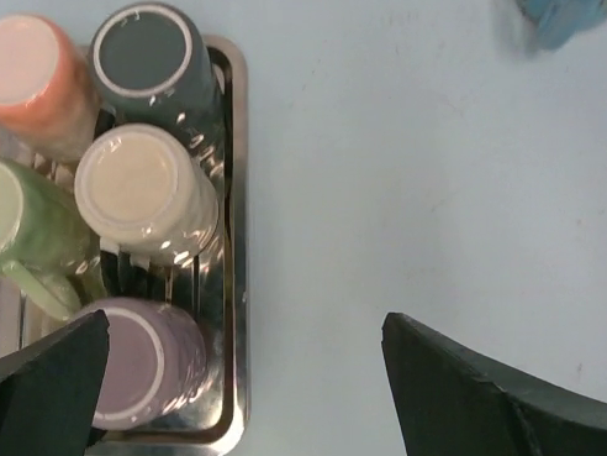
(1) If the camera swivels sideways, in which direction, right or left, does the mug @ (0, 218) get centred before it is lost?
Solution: Left
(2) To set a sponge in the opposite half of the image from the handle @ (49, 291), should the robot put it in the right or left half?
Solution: Right
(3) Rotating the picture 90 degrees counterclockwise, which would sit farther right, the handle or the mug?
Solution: The handle
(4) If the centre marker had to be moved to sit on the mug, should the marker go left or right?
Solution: Left
